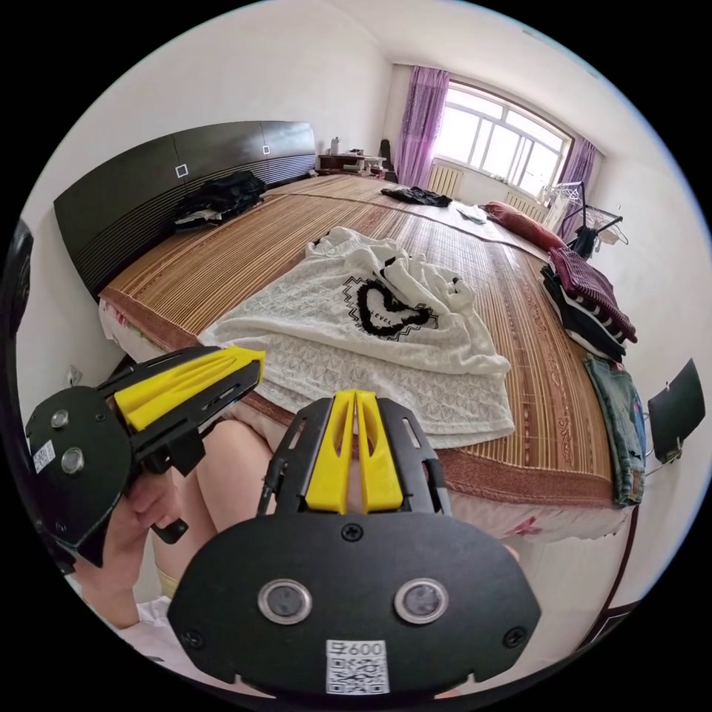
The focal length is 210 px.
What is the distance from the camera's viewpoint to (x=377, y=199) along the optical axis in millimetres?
1059

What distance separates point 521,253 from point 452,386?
109.5cm

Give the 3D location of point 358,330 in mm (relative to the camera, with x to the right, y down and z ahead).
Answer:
(4, -74, 415)

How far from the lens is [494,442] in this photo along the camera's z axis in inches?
13.27

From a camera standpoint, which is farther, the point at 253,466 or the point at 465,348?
the point at 465,348

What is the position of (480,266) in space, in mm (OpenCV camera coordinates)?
(507, -412, 713)

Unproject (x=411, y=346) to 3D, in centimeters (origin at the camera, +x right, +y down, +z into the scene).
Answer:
(11.1, -4.1, 40.9)

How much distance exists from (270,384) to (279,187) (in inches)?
72.21

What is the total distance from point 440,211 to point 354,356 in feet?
4.63

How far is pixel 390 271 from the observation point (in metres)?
0.47

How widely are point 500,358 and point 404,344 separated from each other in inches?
8.68

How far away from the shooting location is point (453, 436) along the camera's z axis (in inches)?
13.33

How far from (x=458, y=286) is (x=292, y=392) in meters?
0.47

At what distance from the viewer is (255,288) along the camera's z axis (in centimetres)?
49.6

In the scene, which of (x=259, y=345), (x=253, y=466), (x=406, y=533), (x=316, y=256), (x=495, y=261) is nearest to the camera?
(x=406, y=533)

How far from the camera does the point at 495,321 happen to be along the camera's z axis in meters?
0.53

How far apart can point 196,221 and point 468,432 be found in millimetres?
1426

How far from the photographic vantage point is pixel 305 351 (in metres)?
0.40

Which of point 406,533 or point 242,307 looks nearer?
point 406,533

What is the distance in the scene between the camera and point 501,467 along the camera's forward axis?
30.9 centimetres

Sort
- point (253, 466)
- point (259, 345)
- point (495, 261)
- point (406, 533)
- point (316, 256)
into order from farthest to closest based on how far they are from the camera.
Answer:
point (495, 261) → point (316, 256) → point (259, 345) → point (253, 466) → point (406, 533)

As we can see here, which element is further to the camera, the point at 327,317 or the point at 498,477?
the point at 327,317

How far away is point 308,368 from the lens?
38.1cm
